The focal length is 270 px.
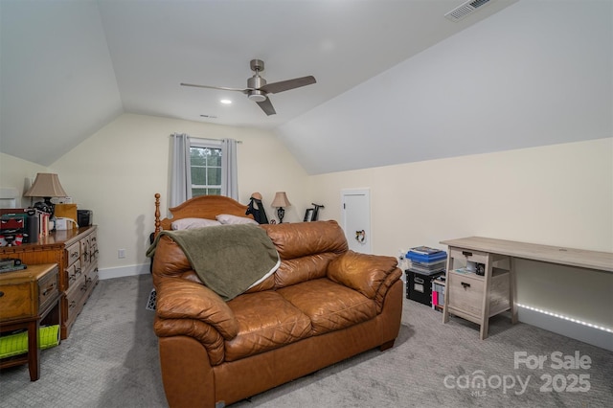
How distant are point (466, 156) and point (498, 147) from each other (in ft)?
1.08

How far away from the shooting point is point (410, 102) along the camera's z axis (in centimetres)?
288

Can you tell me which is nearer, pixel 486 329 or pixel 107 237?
pixel 486 329

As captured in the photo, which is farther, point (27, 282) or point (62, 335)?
point (62, 335)

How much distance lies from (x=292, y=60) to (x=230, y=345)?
240 cm

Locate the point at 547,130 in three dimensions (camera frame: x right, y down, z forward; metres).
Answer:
(2.03, -0.62, 2.27)

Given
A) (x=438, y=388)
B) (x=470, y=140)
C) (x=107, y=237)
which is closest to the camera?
(x=438, y=388)

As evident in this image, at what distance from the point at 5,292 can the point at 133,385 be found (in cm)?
97

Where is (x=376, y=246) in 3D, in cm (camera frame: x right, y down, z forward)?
(107, 65, 411)

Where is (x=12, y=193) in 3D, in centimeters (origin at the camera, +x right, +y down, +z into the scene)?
(-284, -10, 261)

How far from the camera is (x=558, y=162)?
2.30 m

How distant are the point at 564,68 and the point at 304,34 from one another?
1900 millimetres

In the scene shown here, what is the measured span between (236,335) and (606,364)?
101 inches

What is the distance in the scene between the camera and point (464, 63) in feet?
7.46

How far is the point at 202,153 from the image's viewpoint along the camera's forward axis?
469 cm

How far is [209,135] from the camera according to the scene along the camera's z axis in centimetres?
467

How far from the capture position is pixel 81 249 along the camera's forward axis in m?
2.80

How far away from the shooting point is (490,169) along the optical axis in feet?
9.00

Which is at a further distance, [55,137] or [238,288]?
[55,137]

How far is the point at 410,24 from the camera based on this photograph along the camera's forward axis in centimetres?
200

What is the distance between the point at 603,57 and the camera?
5.70 ft

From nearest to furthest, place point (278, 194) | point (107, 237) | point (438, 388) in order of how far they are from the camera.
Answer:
point (438, 388) < point (107, 237) < point (278, 194)

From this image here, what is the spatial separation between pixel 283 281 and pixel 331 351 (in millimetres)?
716
